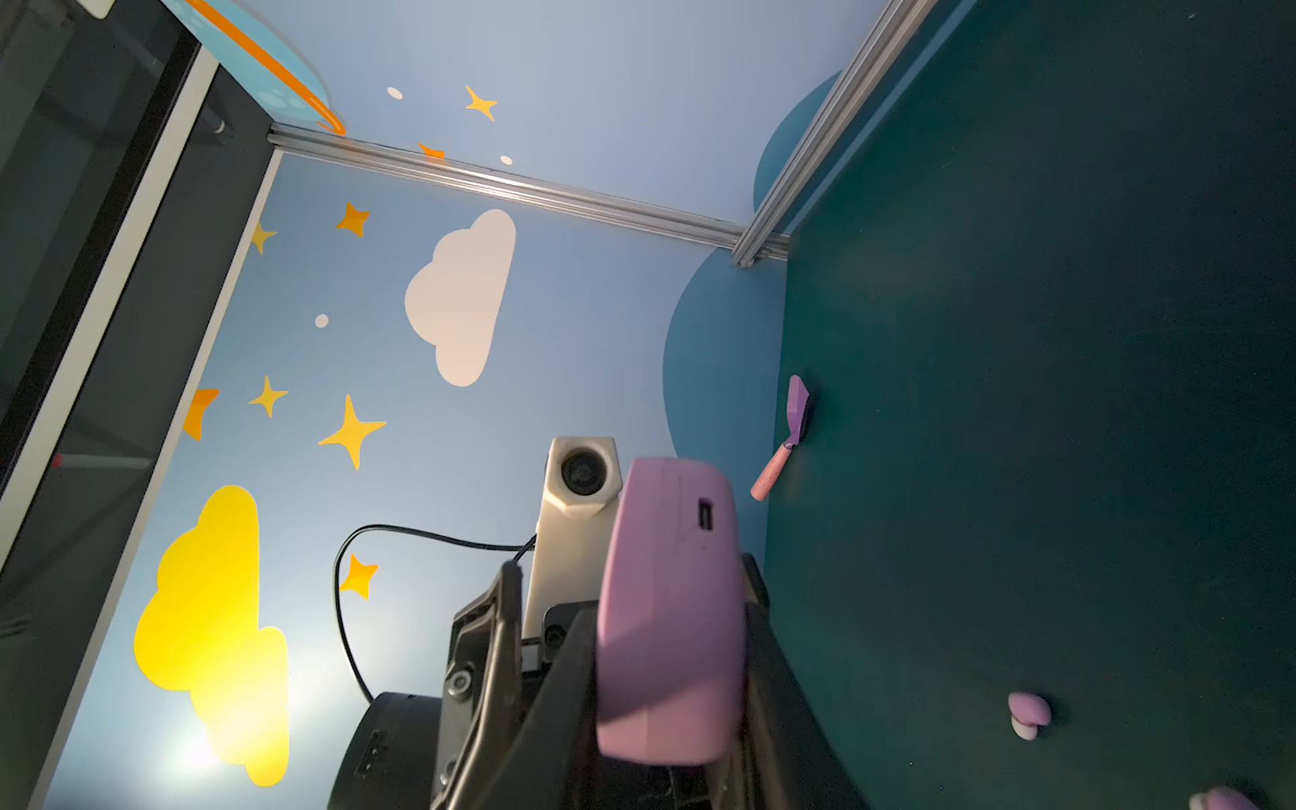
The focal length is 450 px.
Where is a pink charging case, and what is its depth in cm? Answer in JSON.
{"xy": [672, 626], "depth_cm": 7.5}
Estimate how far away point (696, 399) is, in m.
0.801
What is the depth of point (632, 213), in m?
0.841
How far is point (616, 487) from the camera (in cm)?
20.3
